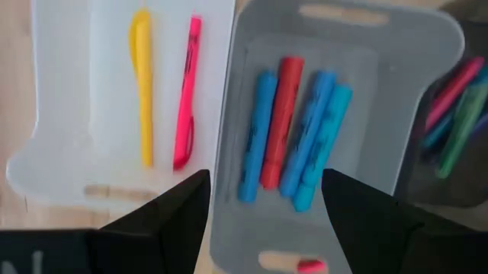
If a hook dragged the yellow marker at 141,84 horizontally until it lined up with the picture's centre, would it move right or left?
right
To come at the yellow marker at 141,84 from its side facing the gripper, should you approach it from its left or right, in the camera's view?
right
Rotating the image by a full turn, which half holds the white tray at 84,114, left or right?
left
